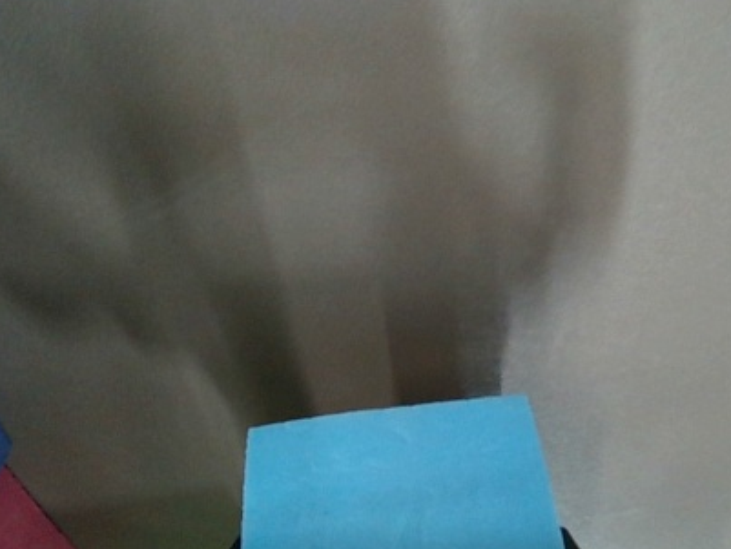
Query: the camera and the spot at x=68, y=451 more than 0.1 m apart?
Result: yep
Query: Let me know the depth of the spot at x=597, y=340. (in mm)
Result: 170
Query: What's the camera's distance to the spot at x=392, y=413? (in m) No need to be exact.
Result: 0.15
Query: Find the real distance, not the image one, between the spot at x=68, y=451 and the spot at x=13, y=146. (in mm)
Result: 84
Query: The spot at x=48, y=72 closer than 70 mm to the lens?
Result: nope
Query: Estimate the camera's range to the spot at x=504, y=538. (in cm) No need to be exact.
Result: 12
